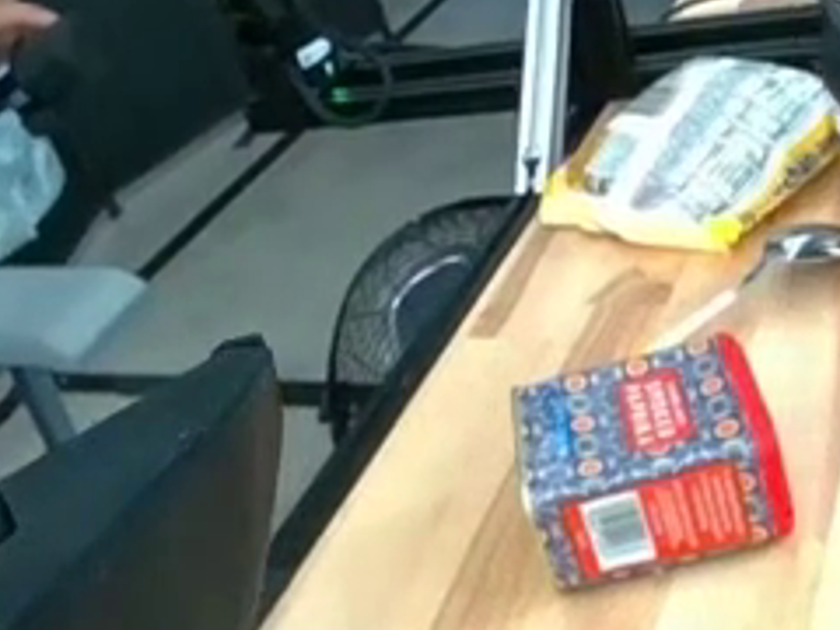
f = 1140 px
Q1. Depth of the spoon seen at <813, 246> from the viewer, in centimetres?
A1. 49 cm

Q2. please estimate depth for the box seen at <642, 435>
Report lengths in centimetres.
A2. 37 cm

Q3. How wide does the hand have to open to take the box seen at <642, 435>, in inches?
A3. 3 in

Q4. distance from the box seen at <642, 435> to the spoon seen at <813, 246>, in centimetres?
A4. 16 cm

